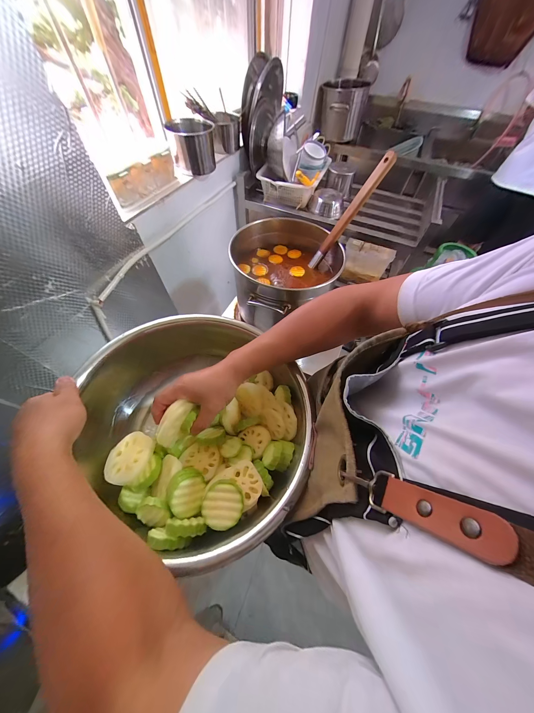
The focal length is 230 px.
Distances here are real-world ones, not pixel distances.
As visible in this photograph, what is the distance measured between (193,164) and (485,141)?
2.234 metres

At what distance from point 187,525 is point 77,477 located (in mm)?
135

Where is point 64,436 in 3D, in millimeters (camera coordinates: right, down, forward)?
(-221, 88, 250)

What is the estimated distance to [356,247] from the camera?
1.383 m

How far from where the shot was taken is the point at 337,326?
0.344m

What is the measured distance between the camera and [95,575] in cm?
17.6

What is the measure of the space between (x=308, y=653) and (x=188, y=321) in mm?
423

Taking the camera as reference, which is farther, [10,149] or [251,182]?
[251,182]

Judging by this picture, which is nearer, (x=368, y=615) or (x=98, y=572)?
(x=368, y=615)

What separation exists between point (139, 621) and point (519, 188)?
2.059m

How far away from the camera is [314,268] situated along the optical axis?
0.824 metres

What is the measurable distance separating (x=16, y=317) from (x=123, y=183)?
491 mm

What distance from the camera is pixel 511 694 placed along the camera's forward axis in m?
0.077

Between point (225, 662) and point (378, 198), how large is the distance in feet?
5.342

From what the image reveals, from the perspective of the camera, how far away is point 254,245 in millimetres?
888

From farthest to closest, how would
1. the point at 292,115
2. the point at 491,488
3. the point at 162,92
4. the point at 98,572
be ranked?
the point at 292,115, the point at 162,92, the point at 98,572, the point at 491,488

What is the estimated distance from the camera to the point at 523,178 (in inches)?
45.32

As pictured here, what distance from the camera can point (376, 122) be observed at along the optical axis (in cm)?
180.4

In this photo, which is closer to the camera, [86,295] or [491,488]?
[491,488]

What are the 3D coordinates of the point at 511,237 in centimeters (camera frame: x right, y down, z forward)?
(149.2, -72.5, 139.7)

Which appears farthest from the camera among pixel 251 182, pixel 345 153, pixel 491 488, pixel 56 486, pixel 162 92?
pixel 345 153

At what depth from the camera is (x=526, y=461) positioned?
0.118m

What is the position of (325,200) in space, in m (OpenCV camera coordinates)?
(0.277, -0.738, 1.083)
